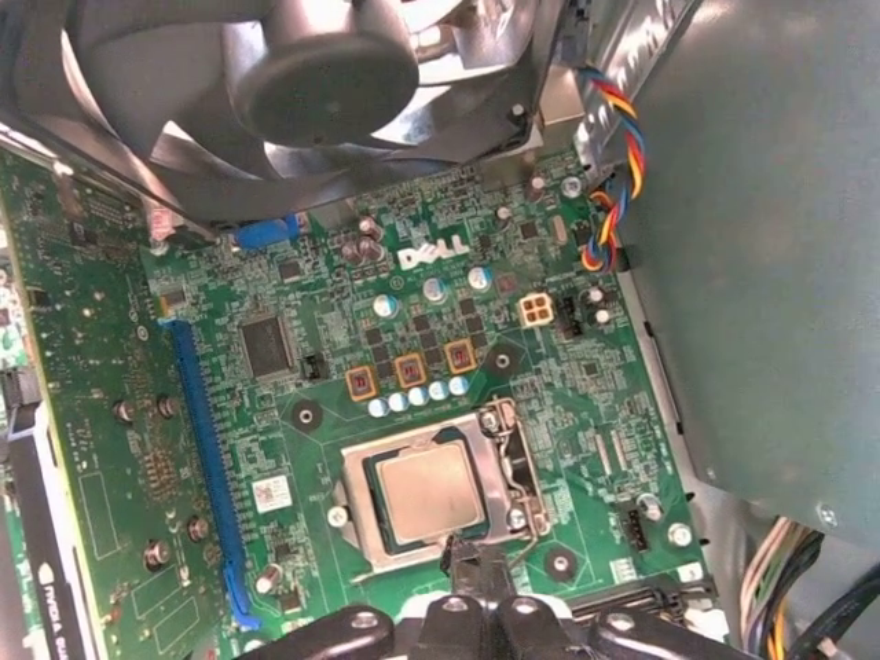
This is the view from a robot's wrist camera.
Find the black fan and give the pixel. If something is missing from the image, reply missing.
(318, 83)
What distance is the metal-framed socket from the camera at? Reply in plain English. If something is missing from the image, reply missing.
From where the picture was taken, the metal-framed socket is about 19.6 cm away.
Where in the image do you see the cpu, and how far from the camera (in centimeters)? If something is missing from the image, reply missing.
(429, 492), 19.4 cm
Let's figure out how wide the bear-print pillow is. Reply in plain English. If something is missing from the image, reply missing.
missing
